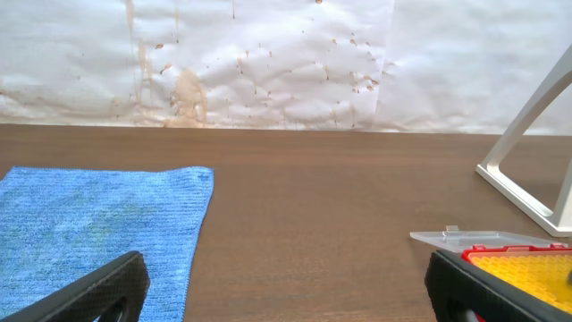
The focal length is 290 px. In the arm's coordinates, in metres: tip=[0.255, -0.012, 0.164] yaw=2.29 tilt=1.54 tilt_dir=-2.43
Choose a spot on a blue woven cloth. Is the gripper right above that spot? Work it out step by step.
Blue woven cloth: at (82, 216)
Where the gripper would land: below the picture
Error right in the picture ≈ -0.248 m
Error up in the picture ≈ 0.199 m
Picture right, in the arm's axes = (cos(yaw), sin(yaw)) = (cos(2.29), sin(2.29)) = (-0.659, 0.752)
Picture up, in the arm's axes = (-sin(yaw), cos(yaw)) = (-0.752, -0.659)
Move = error right × picture right + error up × picture up = -0.248 × (-0.659, 0.752) + 0.199 × (-0.752, -0.659) = (0.014, -0.318) m
New position = tip + move = (0.255, -0.012) + (0.014, -0.318) = (0.269, -0.330) m
Length of the move = √(0.014² + (-0.318)²) = 0.318 m
Lined up (within 0.02 m)? 0.318 ≥ 0.02, so no
